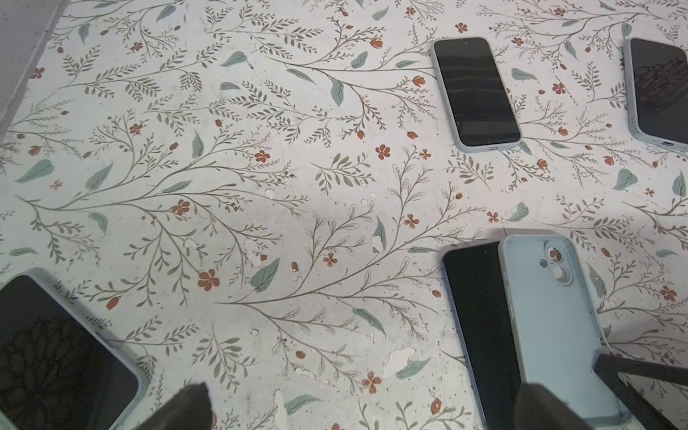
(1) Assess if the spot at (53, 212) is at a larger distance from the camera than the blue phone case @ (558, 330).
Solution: Yes
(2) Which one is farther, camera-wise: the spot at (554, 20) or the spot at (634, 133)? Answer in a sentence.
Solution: The spot at (554, 20) is the farther one.
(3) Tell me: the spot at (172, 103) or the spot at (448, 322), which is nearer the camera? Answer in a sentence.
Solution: The spot at (448, 322) is nearer the lens.
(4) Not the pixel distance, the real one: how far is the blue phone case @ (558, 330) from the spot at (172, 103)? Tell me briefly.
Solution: Roughly 441 mm.
